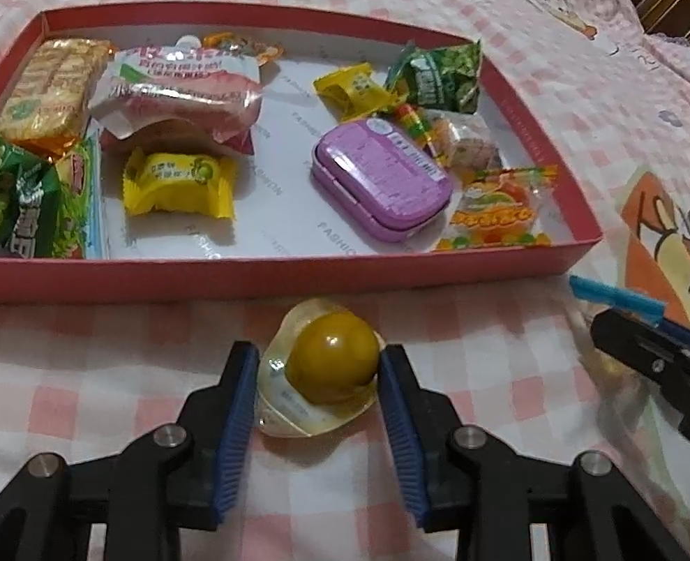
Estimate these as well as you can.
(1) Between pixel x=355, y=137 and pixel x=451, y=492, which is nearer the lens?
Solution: I'd say pixel x=451, y=492.
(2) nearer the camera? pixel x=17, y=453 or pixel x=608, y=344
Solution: Pixel x=17, y=453, by the look of it.
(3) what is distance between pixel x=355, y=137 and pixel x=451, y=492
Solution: Around 150 millimeters, point to point.
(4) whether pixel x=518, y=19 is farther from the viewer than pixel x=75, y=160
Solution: yes
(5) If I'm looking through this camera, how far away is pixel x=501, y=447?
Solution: Depth: 77 millimeters.
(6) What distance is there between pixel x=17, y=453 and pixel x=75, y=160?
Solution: It's about 104 millimeters.
